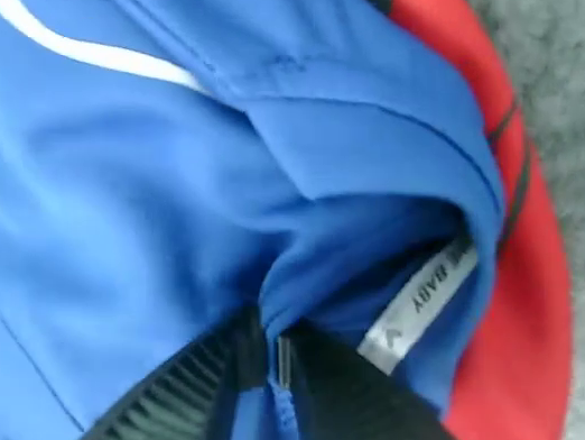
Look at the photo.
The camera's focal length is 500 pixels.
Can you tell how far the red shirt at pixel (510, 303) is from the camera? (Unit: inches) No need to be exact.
About 5 in
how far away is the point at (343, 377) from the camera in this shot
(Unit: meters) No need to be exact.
About 0.10 m
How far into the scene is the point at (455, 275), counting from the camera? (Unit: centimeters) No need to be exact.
About 12 cm
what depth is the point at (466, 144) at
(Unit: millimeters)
About 111 mm
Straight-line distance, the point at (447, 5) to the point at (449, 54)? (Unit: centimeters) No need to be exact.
About 1 cm
